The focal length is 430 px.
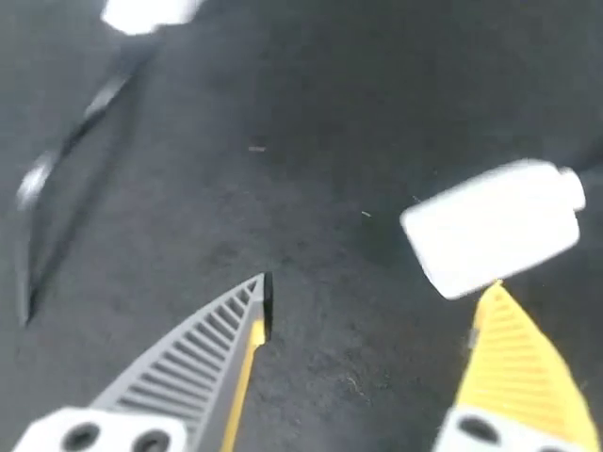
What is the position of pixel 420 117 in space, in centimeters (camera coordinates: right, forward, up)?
(4.5, 15.0, 3.7)

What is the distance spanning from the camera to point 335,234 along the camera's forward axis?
0.161 metres

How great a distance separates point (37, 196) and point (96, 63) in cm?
5.7

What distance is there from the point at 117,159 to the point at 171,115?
2.7cm

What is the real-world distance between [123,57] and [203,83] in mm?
30

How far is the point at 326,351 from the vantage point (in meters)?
0.170

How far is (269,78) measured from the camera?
0.501ft

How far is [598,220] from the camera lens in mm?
151

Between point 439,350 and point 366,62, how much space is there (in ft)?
0.362

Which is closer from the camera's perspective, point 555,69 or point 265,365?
point 555,69

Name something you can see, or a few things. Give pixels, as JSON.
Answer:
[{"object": "white plug", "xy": [496, 236]}]

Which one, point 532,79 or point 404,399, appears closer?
point 532,79

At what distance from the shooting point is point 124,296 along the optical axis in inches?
6.85

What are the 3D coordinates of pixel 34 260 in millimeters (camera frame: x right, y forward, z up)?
(-104, 175, -16)

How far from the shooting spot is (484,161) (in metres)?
0.151

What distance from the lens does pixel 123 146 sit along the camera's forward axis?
0.162 metres

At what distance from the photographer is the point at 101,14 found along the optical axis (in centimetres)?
15.4
